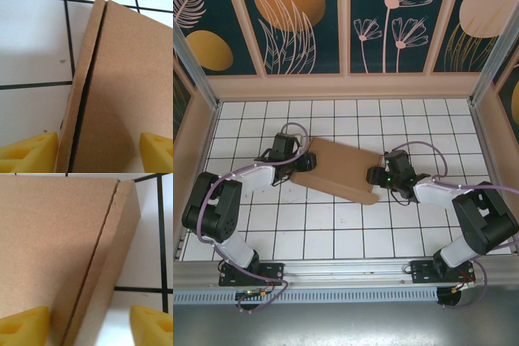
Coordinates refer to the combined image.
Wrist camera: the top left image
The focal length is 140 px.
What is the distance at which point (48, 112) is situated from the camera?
0.137m

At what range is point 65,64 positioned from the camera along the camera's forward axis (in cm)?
15.1

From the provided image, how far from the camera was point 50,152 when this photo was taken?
8.2 cm

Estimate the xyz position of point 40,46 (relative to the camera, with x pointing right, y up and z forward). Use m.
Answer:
(-0.047, 0.041, 0.148)

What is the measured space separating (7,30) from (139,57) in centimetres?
12.9

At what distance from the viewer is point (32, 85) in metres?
0.139

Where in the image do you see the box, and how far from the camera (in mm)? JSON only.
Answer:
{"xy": [144, 79], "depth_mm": 118}

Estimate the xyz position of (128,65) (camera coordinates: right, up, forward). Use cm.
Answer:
(3.4, 1.7, 11.6)

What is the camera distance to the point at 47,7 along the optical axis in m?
0.159

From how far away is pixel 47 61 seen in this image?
0.482 ft

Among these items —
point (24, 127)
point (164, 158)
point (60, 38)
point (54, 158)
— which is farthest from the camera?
point (60, 38)

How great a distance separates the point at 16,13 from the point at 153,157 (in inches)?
6.77

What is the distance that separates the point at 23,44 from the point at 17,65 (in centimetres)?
2.3

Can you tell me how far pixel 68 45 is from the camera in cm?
15.6

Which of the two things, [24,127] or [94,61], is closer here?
[94,61]

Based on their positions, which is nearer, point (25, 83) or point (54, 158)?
point (54, 158)

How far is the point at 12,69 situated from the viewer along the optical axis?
13.8cm

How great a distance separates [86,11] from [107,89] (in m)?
0.112
